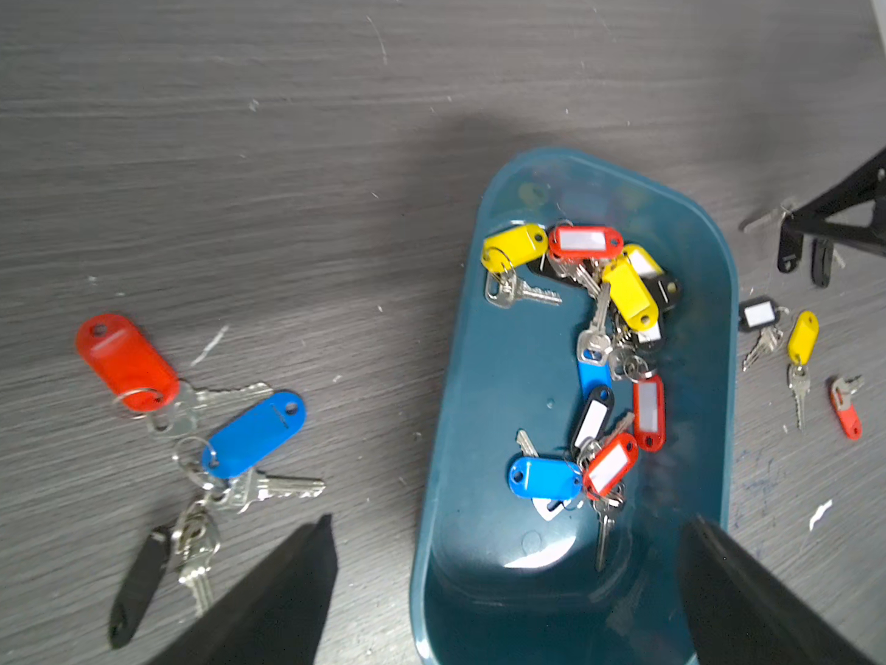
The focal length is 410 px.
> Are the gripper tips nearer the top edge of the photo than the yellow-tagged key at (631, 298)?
no
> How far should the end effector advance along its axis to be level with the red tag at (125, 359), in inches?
3.8 inches
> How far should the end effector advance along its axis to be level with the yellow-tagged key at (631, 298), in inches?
7.2 inches
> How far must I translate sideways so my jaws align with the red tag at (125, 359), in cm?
left 17.0 centimeters
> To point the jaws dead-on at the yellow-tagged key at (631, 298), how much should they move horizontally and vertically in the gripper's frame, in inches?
right 3.5 inches, then down 0.9 inches
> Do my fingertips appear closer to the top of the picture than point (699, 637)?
yes
